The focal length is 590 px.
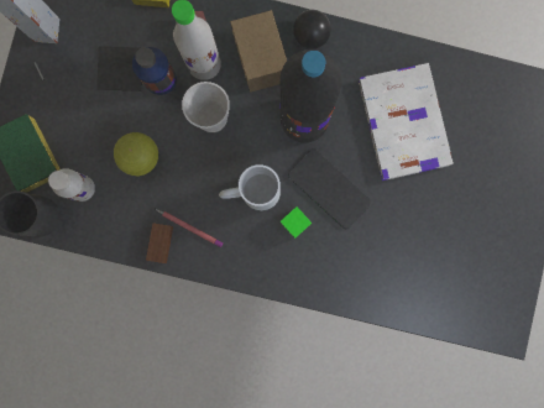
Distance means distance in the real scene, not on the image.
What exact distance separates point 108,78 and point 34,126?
152 millimetres

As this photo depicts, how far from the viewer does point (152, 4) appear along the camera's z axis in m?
1.080

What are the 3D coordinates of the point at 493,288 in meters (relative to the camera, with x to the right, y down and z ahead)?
(0.401, 0.153, 1.033)

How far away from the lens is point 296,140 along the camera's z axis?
3.462 feet

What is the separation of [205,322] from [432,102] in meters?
0.918

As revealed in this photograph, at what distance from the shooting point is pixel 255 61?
3.279ft

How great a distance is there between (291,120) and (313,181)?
0.155 metres

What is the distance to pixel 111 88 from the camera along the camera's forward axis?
1.073 m

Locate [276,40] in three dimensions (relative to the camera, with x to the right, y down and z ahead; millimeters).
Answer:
(8, -276, 1002)

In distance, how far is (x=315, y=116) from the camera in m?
0.869

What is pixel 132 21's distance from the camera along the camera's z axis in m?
1.087

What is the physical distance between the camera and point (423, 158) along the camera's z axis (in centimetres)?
103.5

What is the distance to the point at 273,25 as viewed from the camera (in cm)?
100.4

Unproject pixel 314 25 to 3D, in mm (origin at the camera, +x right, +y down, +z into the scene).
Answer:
(74, -306, 1013)

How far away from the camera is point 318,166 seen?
105.0 cm

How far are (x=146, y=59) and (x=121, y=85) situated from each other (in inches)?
5.33
